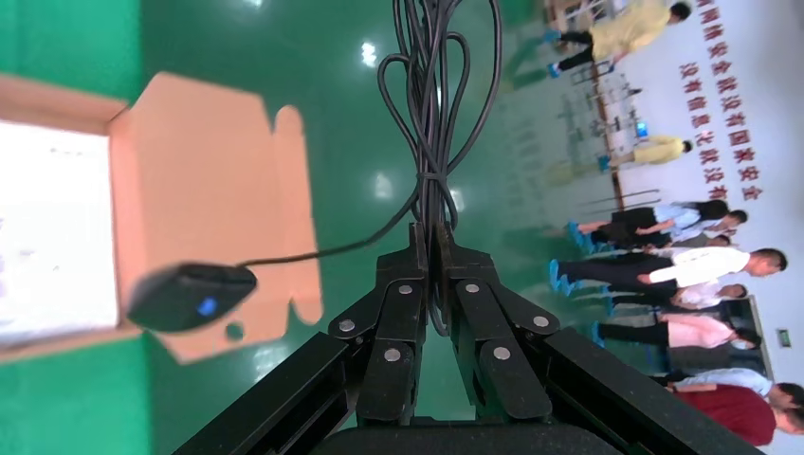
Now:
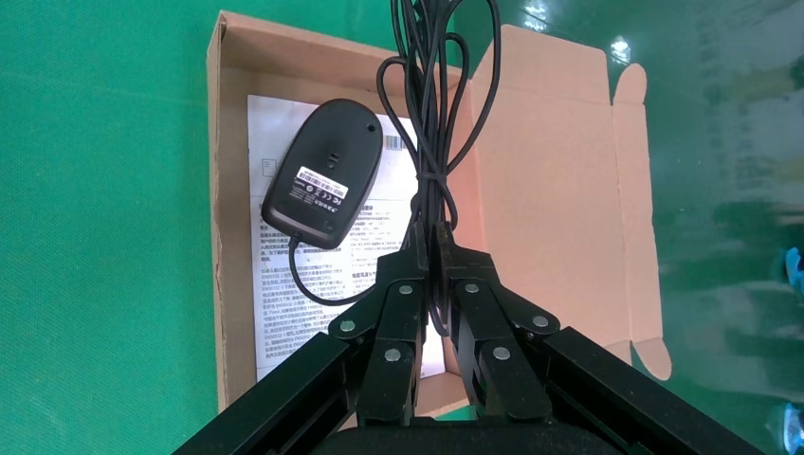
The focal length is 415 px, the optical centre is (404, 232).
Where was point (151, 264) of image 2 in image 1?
out of view
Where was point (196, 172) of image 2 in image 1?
out of view
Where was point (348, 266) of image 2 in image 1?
[14, 243]
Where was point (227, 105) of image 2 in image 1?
out of view
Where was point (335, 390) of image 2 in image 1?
on the gripper
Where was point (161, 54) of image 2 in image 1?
out of view
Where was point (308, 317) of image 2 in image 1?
out of view
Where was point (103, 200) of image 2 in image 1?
out of view
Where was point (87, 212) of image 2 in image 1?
out of view
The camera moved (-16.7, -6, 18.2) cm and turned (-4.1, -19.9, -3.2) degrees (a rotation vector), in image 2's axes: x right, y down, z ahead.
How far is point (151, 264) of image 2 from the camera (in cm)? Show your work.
In image 1: out of view, so can't triangulate
Estimated depth ≈ 23.9 cm
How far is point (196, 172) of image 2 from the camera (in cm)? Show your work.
In image 1: out of view, so can't triangulate
Estimated depth ≈ 25.5 cm
